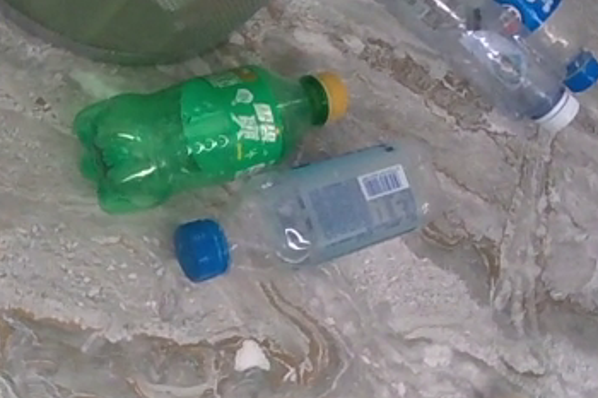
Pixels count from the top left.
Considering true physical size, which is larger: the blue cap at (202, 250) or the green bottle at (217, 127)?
the green bottle
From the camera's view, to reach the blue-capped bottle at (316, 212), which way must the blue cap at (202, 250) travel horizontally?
right
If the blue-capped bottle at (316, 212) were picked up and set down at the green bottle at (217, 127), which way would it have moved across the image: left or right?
left
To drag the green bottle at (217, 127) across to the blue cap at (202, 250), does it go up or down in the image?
down
